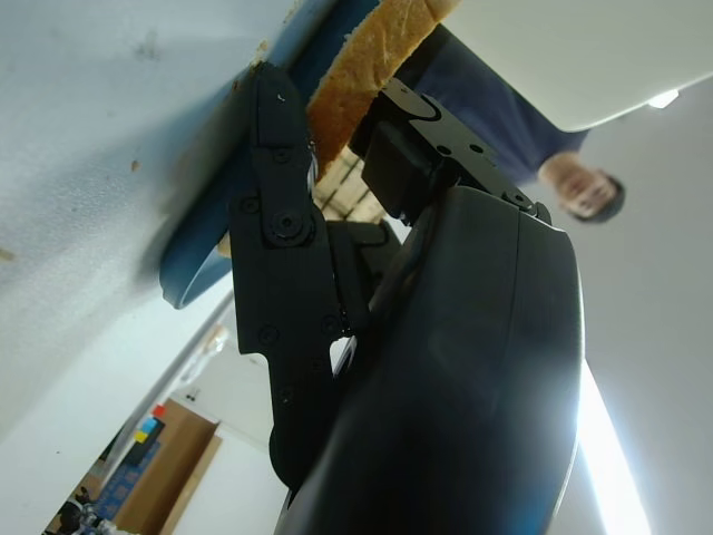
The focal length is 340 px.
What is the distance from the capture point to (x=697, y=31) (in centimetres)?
15.7

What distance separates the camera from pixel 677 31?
163 mm

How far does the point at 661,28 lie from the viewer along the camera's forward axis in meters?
0.167

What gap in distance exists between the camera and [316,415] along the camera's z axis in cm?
6.9

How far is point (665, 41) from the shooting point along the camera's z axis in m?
0.171
